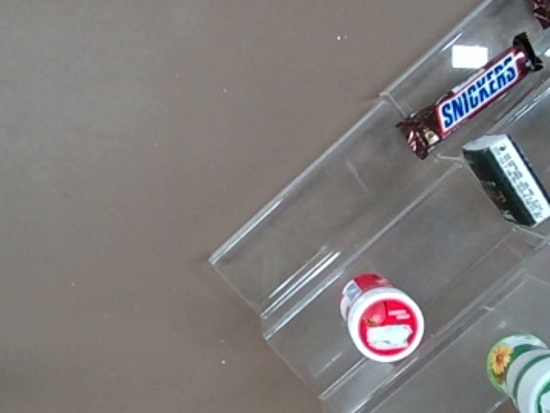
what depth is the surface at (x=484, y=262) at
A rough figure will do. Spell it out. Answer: twenty-four inches
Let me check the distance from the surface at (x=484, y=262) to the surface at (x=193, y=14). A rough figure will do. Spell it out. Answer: fourteen inches
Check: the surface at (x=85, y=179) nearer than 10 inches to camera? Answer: nope
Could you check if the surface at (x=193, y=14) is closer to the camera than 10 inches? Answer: nope
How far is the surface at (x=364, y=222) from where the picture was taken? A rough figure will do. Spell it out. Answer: twenty-three inches
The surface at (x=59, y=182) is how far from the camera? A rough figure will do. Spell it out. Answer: twenty-three inches
